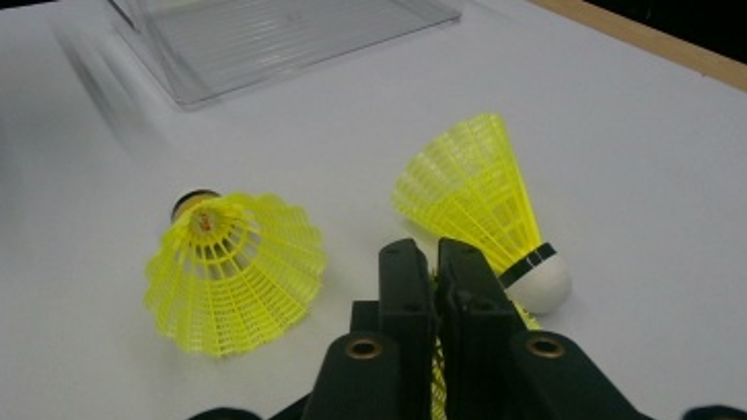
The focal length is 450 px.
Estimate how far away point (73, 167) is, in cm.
24.6
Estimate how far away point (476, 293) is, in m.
0.086
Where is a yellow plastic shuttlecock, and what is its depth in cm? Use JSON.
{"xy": [235, 266], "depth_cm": 19.8}
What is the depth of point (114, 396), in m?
0.164
